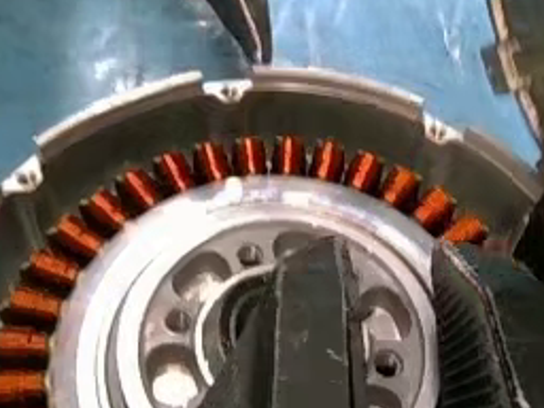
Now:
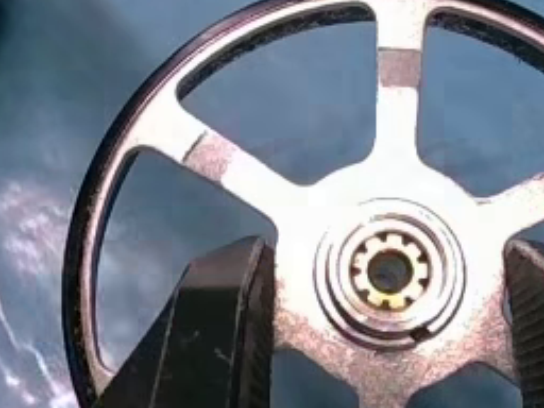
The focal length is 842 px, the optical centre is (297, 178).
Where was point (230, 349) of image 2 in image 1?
on the gripper
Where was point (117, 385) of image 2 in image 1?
on the gripper
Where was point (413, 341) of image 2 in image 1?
moved
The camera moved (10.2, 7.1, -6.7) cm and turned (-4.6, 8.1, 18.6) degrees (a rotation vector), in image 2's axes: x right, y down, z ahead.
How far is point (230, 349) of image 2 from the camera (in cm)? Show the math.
Match in image 1: it moves with the camera, so can't triangulate
Estimated depth ≈ 7.3 cm
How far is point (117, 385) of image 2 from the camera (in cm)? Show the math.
Match in image 1: it moves with the camera, so can't triangulate
Estimated depth ≈ 7.2 cm
